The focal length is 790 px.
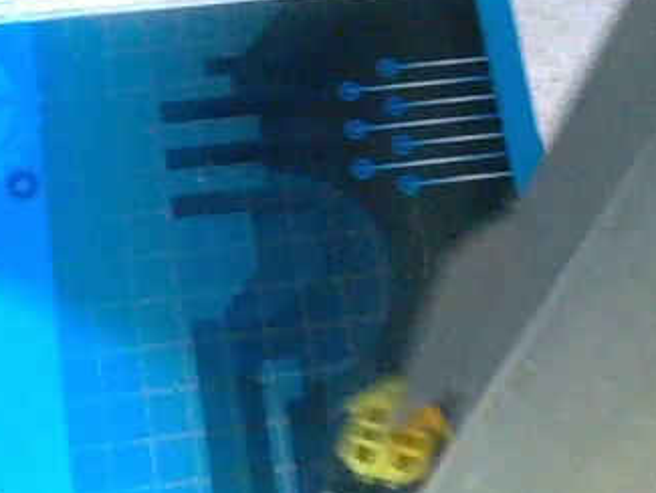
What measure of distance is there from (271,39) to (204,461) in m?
0.375

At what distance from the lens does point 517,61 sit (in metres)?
0.719

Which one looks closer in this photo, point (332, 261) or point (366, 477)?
point (366, 477)

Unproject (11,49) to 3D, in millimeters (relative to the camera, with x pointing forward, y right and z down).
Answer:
(665, -279, -174)

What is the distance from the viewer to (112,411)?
629 mm

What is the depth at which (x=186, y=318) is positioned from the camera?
0.655 metres

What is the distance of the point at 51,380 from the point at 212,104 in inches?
10.87

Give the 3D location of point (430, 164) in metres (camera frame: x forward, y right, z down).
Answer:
(0.724, 0.089, -0.073)

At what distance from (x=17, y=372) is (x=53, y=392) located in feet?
0.112

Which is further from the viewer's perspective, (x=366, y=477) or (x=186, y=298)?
(x=186, y=298)

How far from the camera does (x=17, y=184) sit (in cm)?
64.5

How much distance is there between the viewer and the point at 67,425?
619mm

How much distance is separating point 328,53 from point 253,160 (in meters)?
0.124

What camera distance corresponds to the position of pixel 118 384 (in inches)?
24.94

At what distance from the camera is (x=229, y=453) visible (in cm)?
64.3

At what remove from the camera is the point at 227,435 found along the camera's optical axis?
0.645 metres

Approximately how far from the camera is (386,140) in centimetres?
72.0

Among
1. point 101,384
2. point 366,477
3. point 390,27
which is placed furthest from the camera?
point 390,27

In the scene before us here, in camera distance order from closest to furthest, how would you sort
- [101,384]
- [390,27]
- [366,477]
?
[366,477], [101,384], [390,27]

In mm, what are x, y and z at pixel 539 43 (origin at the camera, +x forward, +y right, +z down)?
(645, 164, -159)

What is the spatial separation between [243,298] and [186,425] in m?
0.115

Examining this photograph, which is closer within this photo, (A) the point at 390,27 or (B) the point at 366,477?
(B) the point at 366,477

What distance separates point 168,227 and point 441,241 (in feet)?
0.782
